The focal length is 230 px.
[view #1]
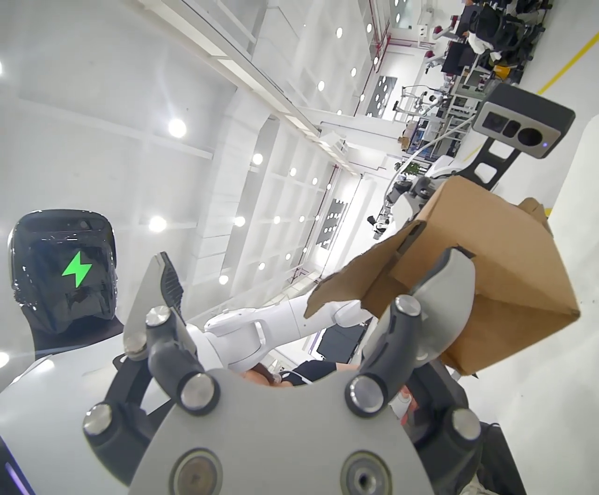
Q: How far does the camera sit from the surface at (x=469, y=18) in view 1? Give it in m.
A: 1.98 metres
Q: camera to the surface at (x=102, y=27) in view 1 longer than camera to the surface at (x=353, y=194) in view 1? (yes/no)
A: no
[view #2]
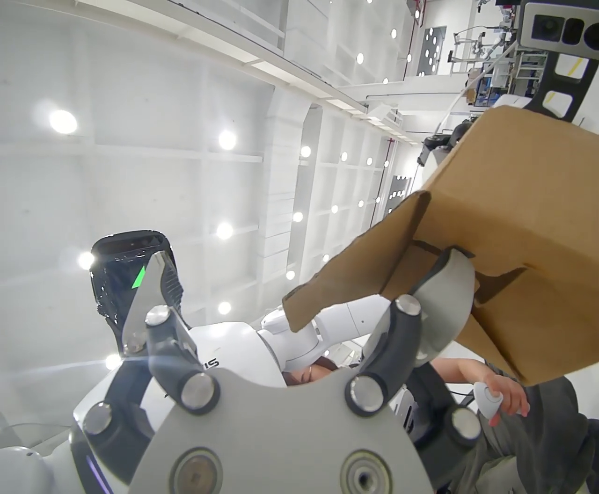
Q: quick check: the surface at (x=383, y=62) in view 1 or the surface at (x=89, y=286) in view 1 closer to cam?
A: the surface at (x=89, y=286) in view 1
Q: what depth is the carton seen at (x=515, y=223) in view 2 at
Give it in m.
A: 0.08 metres
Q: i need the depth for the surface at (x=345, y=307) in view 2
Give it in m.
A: 0.46 metres
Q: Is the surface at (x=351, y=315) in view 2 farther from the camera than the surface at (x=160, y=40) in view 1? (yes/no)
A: no
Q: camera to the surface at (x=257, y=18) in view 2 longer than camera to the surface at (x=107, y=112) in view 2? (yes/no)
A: yes
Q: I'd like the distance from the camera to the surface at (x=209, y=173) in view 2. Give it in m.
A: 3.65 metres
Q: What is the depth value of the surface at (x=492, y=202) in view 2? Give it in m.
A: 0.08 metres
